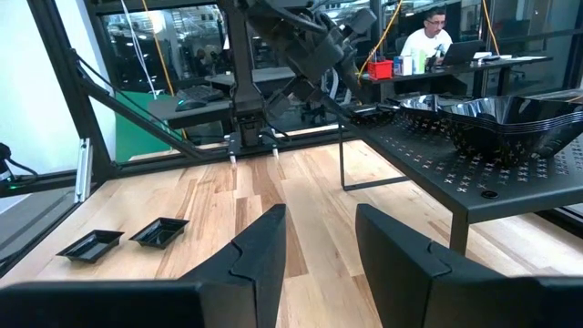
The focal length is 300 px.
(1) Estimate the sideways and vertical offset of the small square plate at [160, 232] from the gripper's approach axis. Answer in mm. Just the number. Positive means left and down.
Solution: [223, 196]
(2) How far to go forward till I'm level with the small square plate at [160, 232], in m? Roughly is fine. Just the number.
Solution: 0.29
